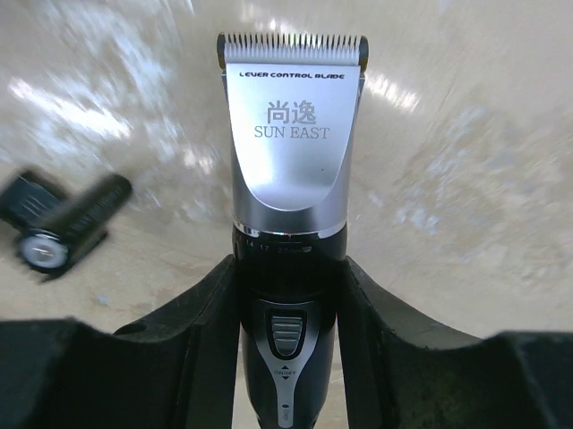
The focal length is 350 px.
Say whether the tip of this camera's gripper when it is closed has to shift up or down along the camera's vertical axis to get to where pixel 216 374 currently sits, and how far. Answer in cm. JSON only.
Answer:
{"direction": "down", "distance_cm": 1.7}

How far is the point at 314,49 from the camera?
0.097 m

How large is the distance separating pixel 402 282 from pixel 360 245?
0.041 meters

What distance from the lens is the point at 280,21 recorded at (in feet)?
0.510

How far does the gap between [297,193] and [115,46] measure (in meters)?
0.115

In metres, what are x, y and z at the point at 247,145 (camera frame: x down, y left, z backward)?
(-0.022, 0.013, -0.103)

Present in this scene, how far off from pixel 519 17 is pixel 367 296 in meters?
0.161

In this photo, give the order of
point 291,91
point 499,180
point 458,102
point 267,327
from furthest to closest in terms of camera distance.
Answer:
1. point 499,180
2. point 458,102
3. point 267,327
4. point 291,91

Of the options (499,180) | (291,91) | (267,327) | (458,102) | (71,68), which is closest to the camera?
(291,91)

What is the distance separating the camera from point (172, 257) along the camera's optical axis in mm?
197

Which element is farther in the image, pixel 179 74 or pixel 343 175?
pixel 179 74

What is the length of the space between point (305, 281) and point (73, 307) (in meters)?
0.163

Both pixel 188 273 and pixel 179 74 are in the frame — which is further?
pixel 188 273

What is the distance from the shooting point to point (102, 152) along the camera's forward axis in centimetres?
17.0

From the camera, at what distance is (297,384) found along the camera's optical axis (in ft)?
0.438

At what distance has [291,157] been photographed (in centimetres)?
10.3

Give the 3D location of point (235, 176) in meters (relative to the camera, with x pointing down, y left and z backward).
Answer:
(-0.013, 0.018, -0.108)

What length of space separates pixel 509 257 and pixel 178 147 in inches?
8.26

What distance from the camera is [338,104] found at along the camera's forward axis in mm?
100

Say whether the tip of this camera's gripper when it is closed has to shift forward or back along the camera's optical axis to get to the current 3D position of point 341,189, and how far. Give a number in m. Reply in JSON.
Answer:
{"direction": "back", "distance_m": 0.041}

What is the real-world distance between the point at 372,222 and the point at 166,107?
124mm

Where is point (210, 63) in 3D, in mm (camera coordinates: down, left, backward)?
(-71, 38, -159)

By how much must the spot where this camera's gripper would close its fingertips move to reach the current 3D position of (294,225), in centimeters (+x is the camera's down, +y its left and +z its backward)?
(-1.6, -0.2, 4.3)

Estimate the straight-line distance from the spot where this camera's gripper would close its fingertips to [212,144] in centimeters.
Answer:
7.2

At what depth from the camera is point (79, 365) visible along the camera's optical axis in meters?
0.035

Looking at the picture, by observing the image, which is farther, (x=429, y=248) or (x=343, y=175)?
(x=429, y=248)

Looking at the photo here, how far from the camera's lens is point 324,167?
0.339ft
